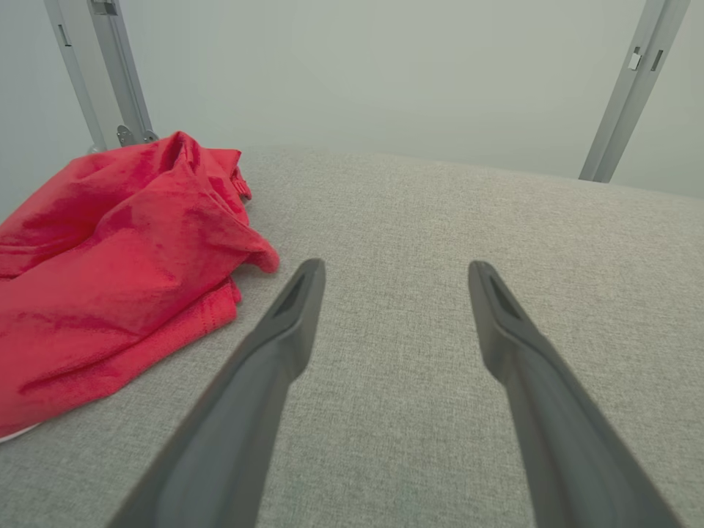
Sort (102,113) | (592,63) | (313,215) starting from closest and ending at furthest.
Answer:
(313,215) → (592,63) → (102,113)

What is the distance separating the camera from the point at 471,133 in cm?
69.1

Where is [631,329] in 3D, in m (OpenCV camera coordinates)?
(0.181, 0.043, 0.215)

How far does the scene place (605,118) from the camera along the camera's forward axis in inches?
24.52

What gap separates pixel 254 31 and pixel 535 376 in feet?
2.589

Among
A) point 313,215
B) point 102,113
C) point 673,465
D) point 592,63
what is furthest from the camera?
point 102,113

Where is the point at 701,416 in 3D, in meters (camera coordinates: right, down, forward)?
(0.188, 0.083, 0.172)

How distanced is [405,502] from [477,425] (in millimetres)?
50

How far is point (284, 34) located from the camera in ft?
2.167

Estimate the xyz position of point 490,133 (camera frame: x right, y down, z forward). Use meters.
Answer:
(0.276, -0.262, 0.682)

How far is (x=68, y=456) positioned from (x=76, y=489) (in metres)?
0.017

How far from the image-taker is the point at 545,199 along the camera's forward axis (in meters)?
0.353

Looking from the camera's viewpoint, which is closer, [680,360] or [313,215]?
[680,360]

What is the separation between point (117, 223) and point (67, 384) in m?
0.088

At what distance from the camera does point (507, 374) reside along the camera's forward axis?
0.075 metres

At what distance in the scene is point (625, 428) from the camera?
6.77 inches

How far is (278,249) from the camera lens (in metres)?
0.284

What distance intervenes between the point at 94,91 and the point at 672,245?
949 mm

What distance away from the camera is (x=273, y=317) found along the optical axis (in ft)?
0.280

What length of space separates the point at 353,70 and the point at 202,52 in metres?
0.306

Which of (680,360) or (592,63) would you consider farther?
(592,63)

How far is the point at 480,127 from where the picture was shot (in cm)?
68.2
